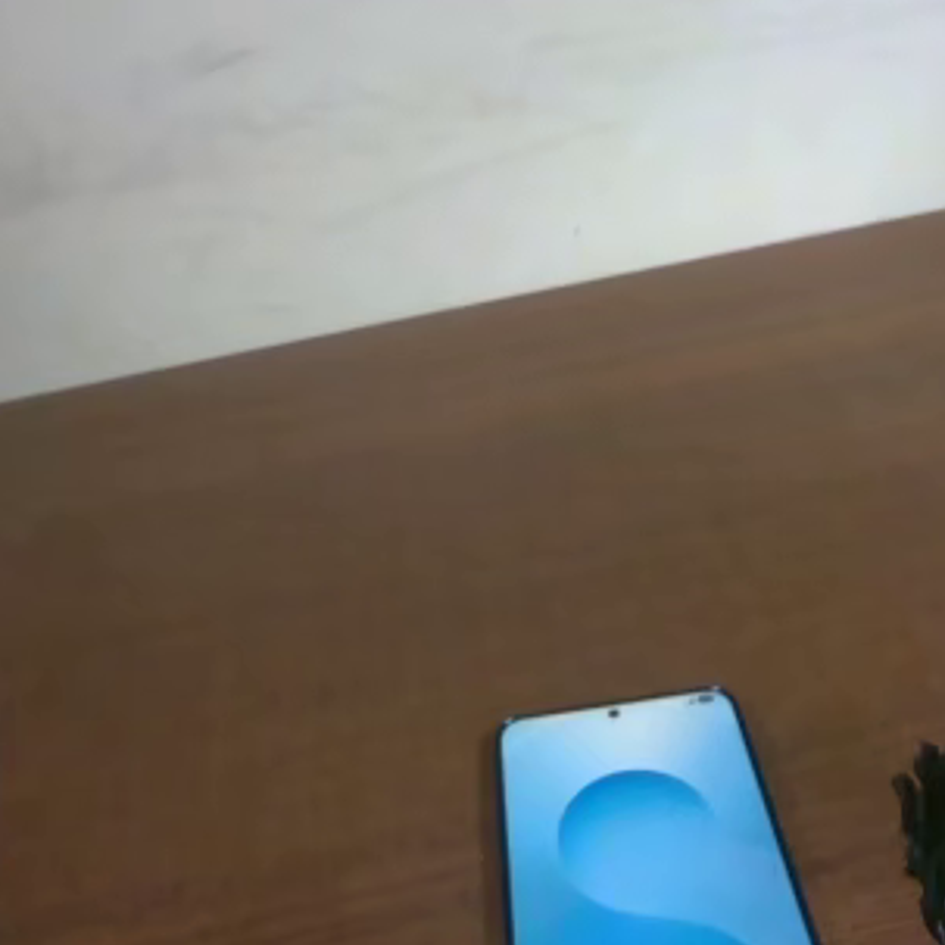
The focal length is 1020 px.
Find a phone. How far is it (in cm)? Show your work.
Position in the image: (656, 899)
Edges: (502, 857), (779, 840)
Apparent size = sqrt((779 - 502)^2 + (857 - 840)^2) = 278 px
True size: about 7.7 cm
Depth = focal length * true size / apparent size = 1020 * 7.7 / 278 = 28.3 cm
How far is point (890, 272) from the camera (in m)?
0.574
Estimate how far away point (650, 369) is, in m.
0.524
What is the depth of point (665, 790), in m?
0.296
